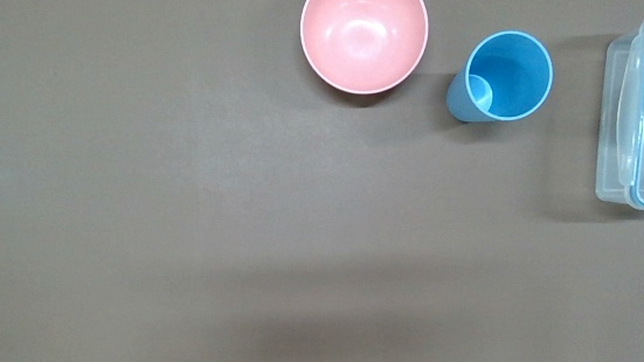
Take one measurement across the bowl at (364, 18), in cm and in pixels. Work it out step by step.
Real size ≈ 13.5 cm
Edges: (300, 28), (427, 28)
Apparent size = 427 - 300 = 127 px
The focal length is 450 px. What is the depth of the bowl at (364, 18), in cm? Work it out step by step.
Distance = focal length * real size / apparent size = 450 * 13.5 / 127 = 47.8 cm
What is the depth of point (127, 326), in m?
0.56
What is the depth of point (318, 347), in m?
0.56
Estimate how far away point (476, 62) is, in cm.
48.9
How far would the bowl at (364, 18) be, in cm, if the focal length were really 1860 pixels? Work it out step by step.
Distance = focal length * real size / apparent size = 1860 * 13.5 / 127 = 197.7 cm
